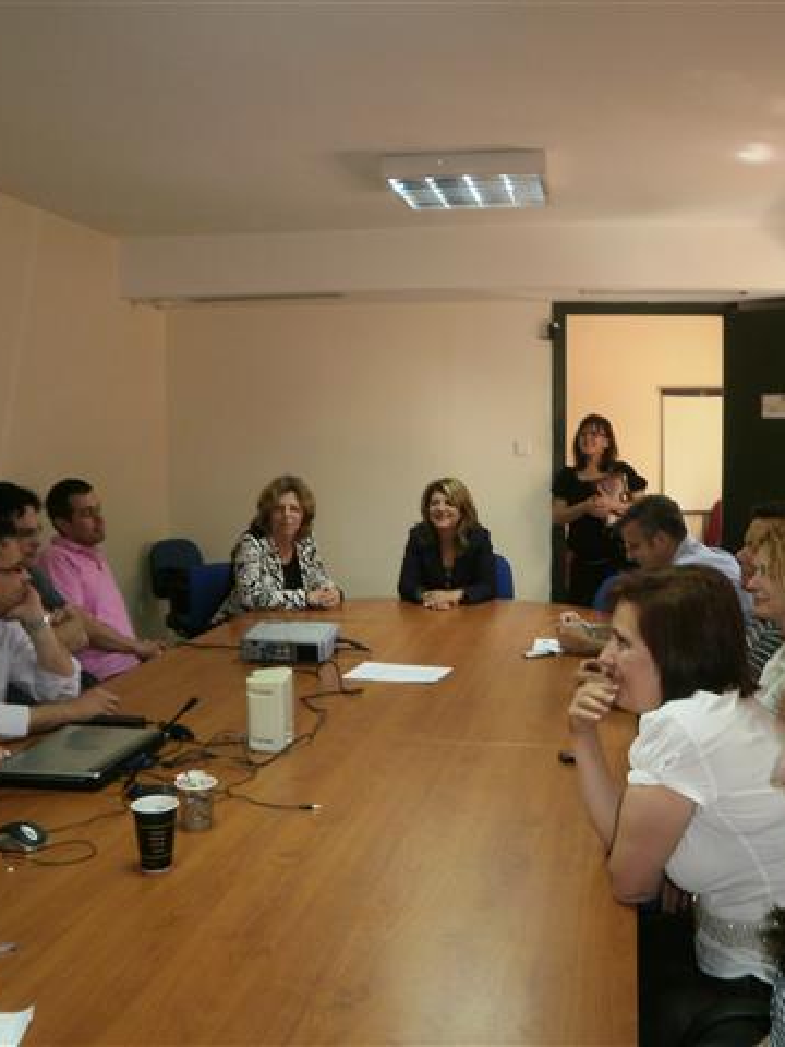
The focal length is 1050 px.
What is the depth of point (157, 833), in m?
1.852
